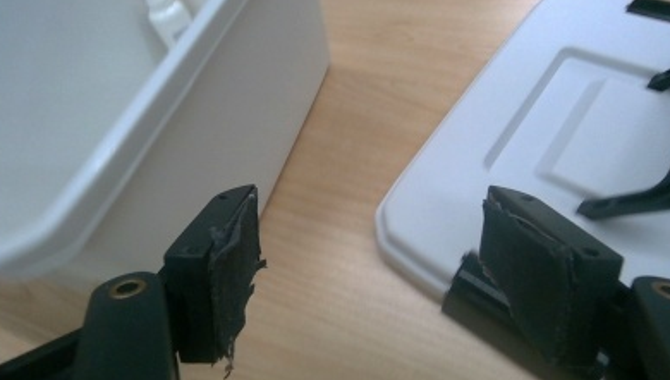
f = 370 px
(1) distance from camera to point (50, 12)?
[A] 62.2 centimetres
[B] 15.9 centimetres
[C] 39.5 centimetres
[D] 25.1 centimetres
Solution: [D] 25.1 centimetres
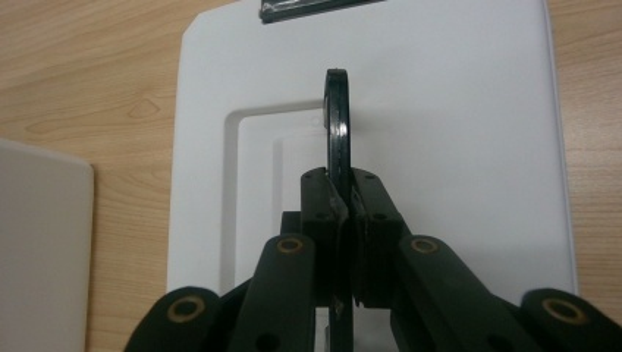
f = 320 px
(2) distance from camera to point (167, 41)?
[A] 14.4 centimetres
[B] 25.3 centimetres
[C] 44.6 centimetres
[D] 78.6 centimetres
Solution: [B] 25.3 centimetres
